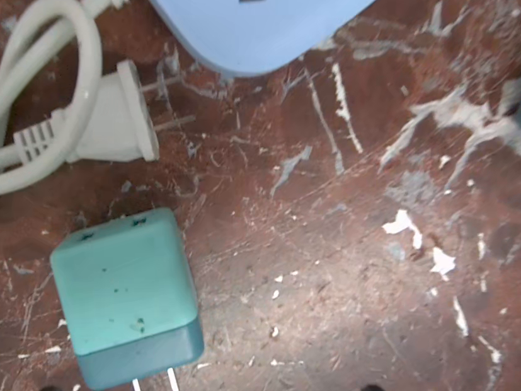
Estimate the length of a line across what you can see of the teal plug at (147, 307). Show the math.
Actual span ≈ 4.1 cm
Edges: (69, 329), (196, 295)
Apparent span = sqrt((196 - 69)^2 + (329 - 295)^2) = 131 px
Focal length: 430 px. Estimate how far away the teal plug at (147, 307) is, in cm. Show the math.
Distance from the camera = focal length * actual span / apparent span = 430 * 4.1 / 131 = 13.5 cm
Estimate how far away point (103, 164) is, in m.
0.15
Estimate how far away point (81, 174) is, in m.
0.15
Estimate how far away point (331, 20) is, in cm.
12.3
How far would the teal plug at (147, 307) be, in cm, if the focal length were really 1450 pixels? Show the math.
Distance from the camera = focal length * actual span / apparent span = 1450 * 4.1 / 131 = 45.4 cm
